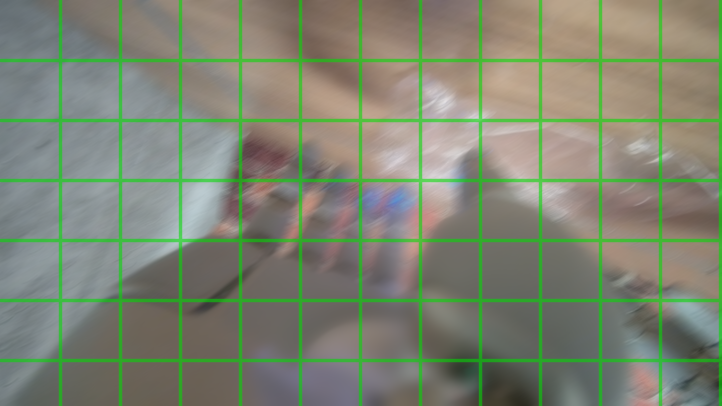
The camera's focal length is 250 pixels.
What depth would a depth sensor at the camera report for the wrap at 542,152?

0.201m

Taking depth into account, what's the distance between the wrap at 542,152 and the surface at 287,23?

0.208m

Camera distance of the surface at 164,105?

0.489m

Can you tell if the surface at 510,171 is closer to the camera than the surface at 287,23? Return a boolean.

false

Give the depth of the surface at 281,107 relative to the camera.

0.328m

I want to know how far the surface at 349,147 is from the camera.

0.394m

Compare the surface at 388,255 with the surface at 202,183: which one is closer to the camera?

the surface at 388,255

